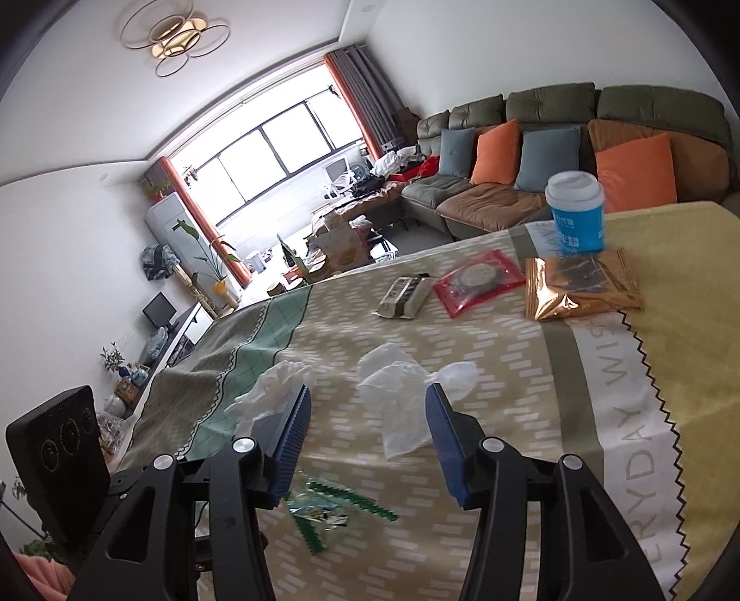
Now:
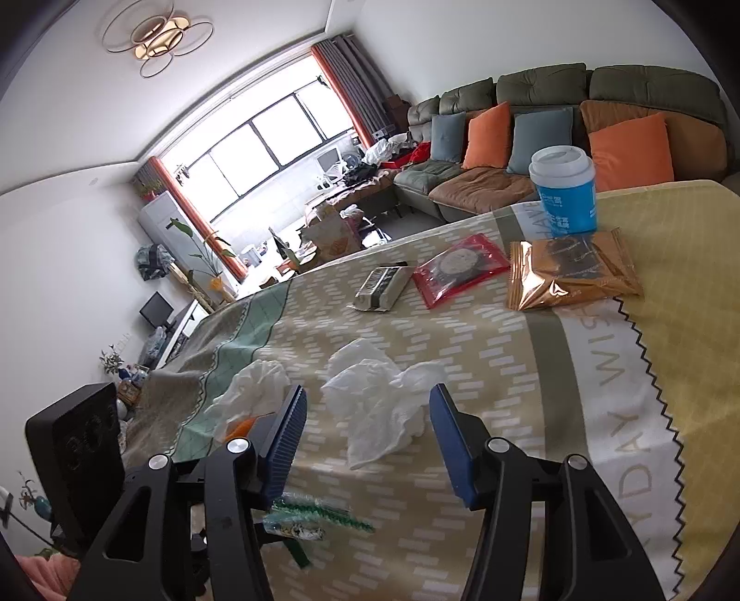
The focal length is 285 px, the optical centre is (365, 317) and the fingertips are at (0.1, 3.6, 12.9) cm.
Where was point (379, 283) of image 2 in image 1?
[403, 292]
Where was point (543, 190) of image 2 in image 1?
[557, 212]
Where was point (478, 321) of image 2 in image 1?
[499, 329]
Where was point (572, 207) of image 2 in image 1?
[583, 228]
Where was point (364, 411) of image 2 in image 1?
[398, 408]
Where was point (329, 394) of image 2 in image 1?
[365, 392]
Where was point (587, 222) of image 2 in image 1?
[595, 242]
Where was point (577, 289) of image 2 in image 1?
[586, 302]
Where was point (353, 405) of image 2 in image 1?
[387, 402]
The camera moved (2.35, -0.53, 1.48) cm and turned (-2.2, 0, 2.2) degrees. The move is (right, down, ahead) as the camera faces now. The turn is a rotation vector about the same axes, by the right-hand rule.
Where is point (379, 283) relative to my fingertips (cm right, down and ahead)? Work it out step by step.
Same point in image 1: (403, 292)
Lens distortion: small
Corrected for the turn = (403, 292) rotated by (2.2, 0, -2.2) degrees = (402, 279)
Parallax in x = 402 − 379 = 23 px
Pixels from centre = 402 − 365 = 37 px
Depth = (focal length × move right − pixels from centre × move ahead) ÷ parallax = (285 × 2.35 − 37 × 1.48) ÷ 23 = (669.75 − 54.76) ÷ 23 = 614.99 ÷ 23 = 26.7 cm
Right of the camera = (x − centre x) × depth ÷ focal length = (379 − 365) × 26.7 ÷ 285 = 1.3 cm
Down from the camera = (y − centre y) × depth ÷ focal length = (283 − 317) × 26.7 ÷ 285 = -3.2 cm
Offset = (right, down, depth) − fingertips = (1.3, -3.2, 26.7) − (0.1, 3.6, 12.9) = (1.2, -6.8, 13.8) cm
If I closed now, would that point be between the fingertips? no
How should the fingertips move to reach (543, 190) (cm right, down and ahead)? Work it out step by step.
Same point in image 1: (557, 212)
Lens distortion: too large to triangulate
Depth by eye ≈ 17.4 cm
Right of the camera ≈ 13.9 cm
Down from the camera ≈ -10.0 cm
Offset = (right, down, depth) − fingertips = (13.9, -10.0, 17.4) − (0.1, 3.6, 12.9) = (13.8, -13.6, 4.5) cm
If I closed now, would that point be between the fingertips? no
